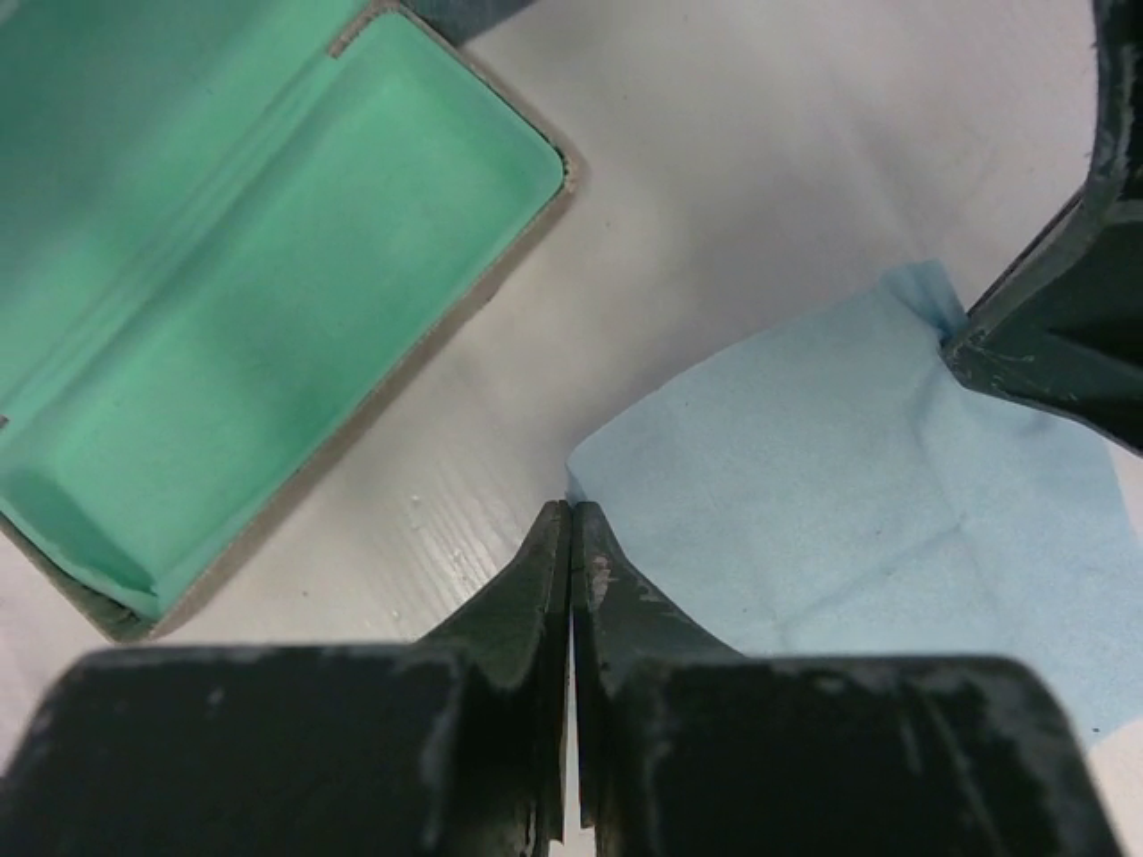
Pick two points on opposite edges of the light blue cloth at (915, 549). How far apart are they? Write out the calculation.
Real size ≈ 13.6 cm
Endpoints: (724, 350), (1099, 740)
Size in pixels = sqrt((1099 - 724)^2 + (740 - 350)^2) = 541 px
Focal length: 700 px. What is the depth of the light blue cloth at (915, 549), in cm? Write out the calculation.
Depth = focal length * real size / size in pixels = 700 * 13.6 / 541 = 17.6 cm
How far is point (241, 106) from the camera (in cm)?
15.9
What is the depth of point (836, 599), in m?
0.18
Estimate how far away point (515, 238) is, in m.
0.17
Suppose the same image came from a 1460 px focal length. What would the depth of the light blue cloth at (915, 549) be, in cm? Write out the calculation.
Depth = focal length * real size / size in pixels = 1460 * 13.6 / 541 = 36.7 cm
